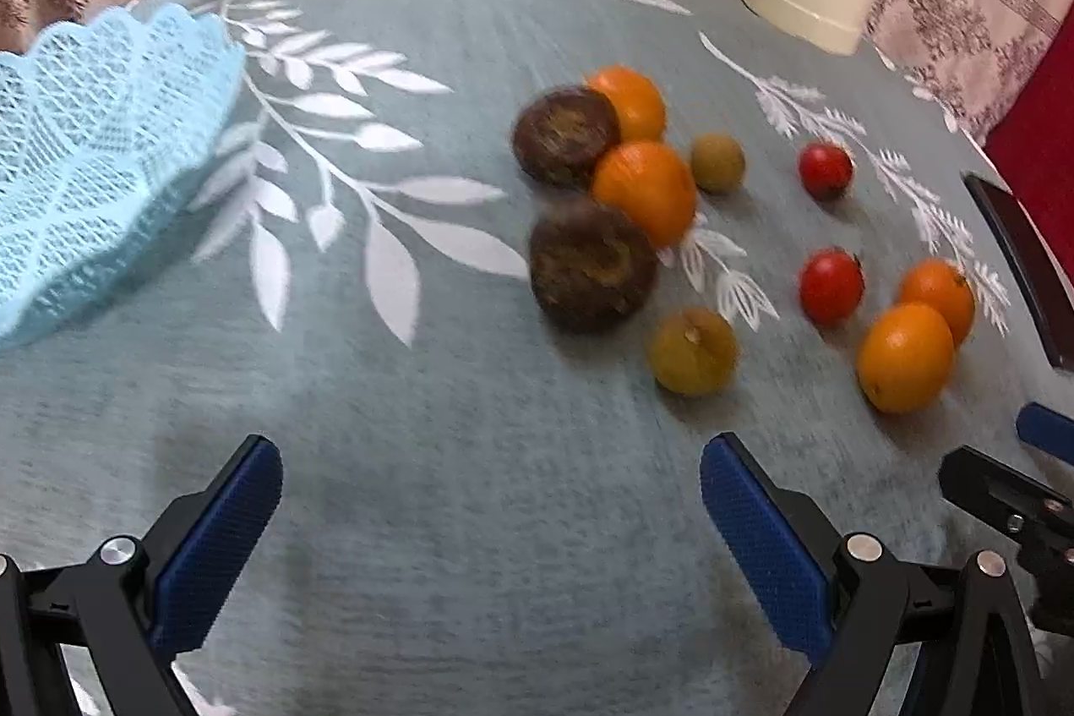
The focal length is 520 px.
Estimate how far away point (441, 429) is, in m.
0.139
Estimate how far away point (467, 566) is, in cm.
11.6
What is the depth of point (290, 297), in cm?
16.4
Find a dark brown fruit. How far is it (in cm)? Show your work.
Pixel: (593, 265)
Edges: (551, 210), (625, 318)
Span in the image = √((625 − 551)² + (318 − 210)²) = 131 px
Actual span ≈ 4.0 cm
Distance = focal length × actual span ÷ span in the image = 520 × 4.0 ÷ 131 = 15.9 cm
